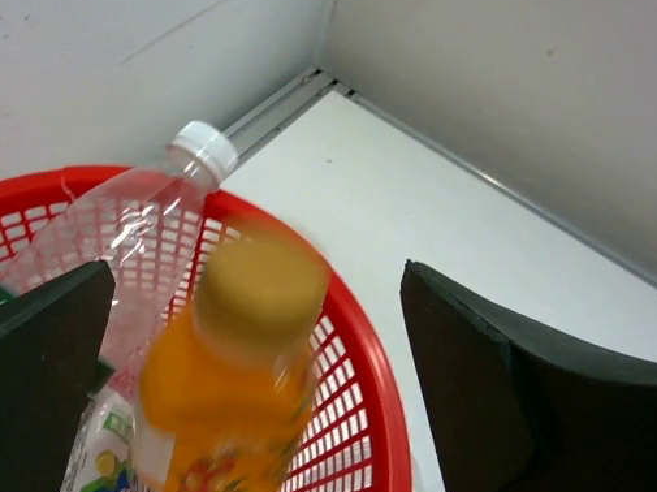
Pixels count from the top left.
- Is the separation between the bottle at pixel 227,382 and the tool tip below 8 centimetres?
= Yes.
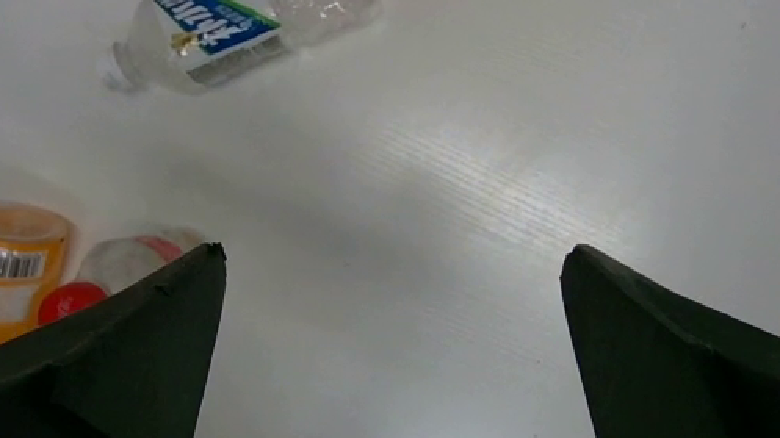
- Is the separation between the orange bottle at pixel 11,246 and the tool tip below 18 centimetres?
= No.
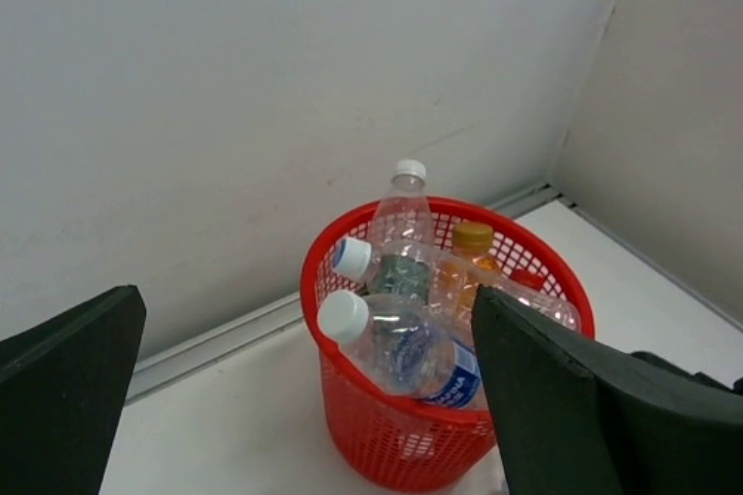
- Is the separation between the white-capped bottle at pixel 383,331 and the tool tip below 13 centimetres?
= No.
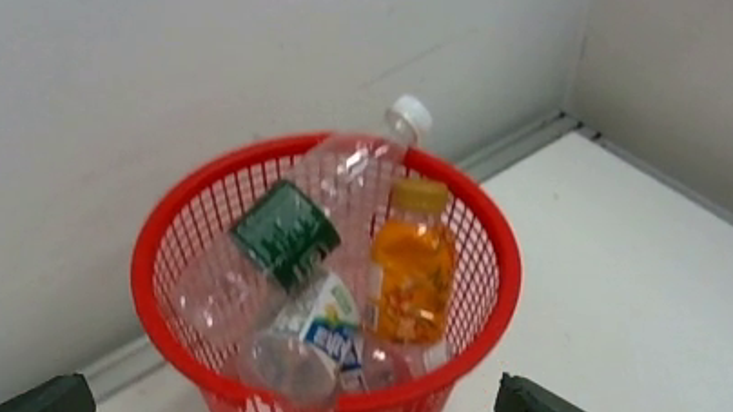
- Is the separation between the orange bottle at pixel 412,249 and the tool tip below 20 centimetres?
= No.
